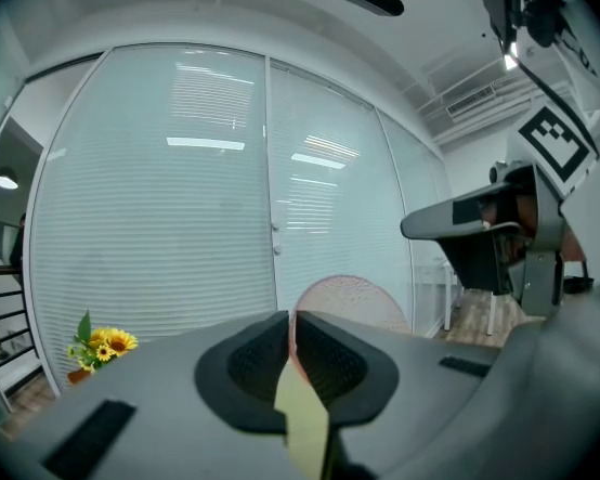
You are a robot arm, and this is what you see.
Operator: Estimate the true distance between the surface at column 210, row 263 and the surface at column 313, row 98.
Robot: 104.8 cm
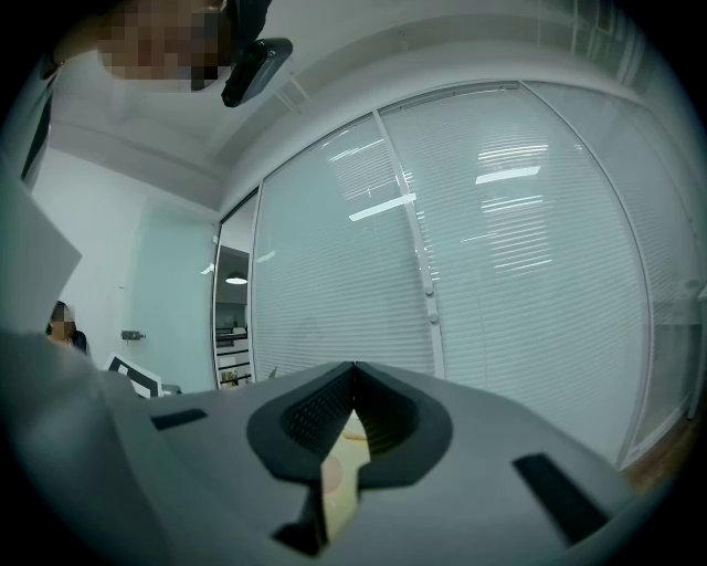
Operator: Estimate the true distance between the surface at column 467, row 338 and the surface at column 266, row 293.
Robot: 96.0 cm
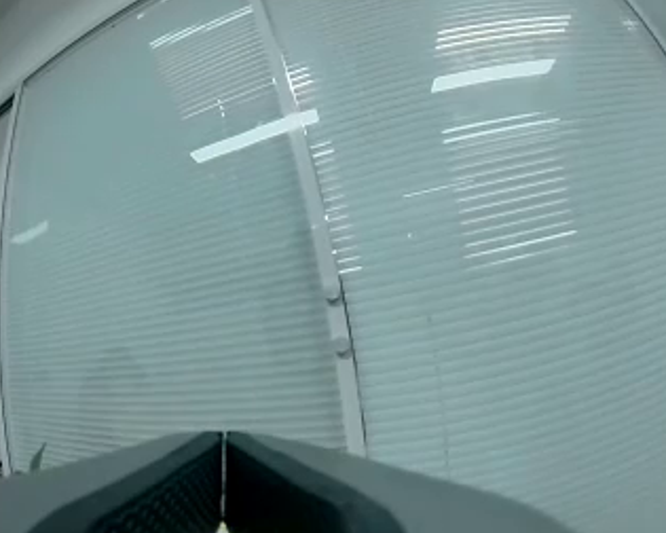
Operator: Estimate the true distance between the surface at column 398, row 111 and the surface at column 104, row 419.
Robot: 92.4 cm
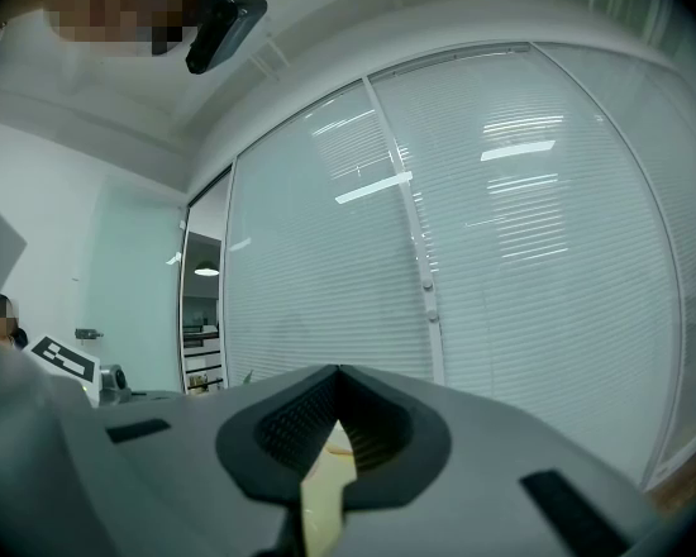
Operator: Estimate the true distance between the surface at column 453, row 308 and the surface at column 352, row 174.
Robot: 58.4 cm
